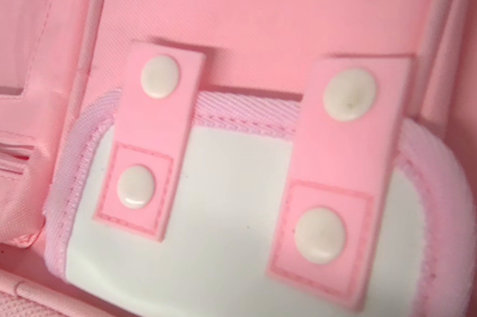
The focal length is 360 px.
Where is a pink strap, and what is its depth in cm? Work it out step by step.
Position in the image: (343, 154)
Edge pixels: (313, 292), (363, 57)
Size in the image = √((363 − 313)² + (292 − 57)²) = 240 px
Actual size ≈ 5.4 cm
Depth = focal length × actual size / size in the image = 360 × 5.4 / 240 = 8.1 cm
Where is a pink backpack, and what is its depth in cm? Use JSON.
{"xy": [263, 149], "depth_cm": 9.4}
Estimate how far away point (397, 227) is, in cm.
8.0
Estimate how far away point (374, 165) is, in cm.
8.2
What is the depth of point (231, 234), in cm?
9.4
